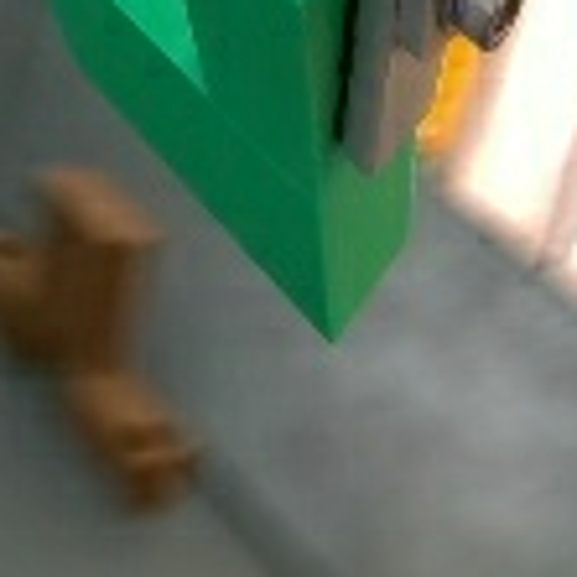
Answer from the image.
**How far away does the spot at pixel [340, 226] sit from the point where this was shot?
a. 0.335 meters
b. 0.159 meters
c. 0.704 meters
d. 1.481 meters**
b.

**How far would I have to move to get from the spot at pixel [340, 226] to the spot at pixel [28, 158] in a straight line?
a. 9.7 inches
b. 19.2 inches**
b.

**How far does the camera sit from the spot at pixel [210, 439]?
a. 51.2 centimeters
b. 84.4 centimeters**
a.

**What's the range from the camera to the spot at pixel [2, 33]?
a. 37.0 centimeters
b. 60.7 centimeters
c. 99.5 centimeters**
b.

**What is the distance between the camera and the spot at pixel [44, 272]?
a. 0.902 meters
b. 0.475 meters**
b.

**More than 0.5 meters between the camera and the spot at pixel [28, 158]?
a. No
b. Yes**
b.

